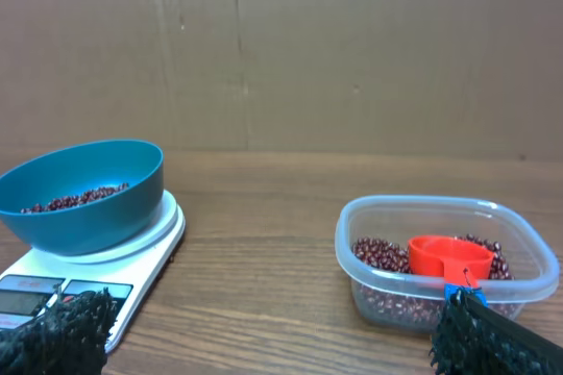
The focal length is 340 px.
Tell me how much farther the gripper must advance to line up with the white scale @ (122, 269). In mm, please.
195 millimeters.
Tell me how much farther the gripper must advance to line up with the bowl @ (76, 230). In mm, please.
182 millimeters.
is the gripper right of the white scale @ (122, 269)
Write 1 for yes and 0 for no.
1
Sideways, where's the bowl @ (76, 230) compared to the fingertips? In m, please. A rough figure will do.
Left by 0.18 meters.
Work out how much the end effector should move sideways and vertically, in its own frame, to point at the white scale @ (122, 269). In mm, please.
Left by 155 millimeters; down by 141 millimeters.
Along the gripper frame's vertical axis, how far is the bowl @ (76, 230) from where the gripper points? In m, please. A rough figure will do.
Down by 0.09 meters.
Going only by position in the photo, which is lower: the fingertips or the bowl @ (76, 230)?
The fingertips.
